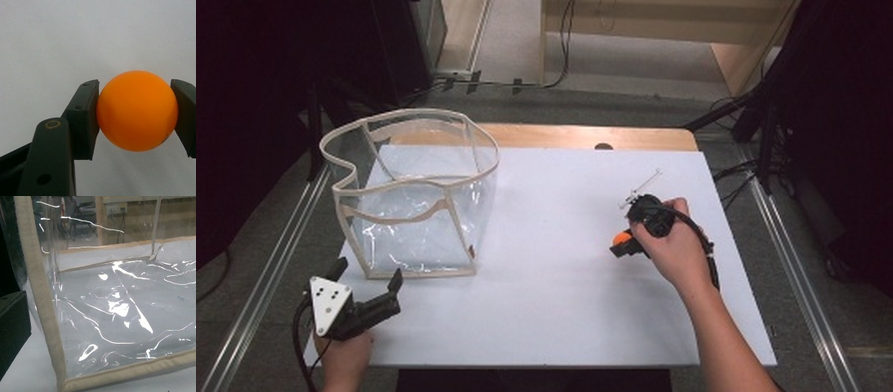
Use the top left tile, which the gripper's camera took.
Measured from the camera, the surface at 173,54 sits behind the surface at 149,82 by 1.9 inches.
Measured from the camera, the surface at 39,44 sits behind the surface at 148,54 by 1.1 inches.
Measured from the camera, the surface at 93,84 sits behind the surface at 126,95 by 0.8 inches.
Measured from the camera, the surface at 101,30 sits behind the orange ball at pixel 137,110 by 2.8 inches.
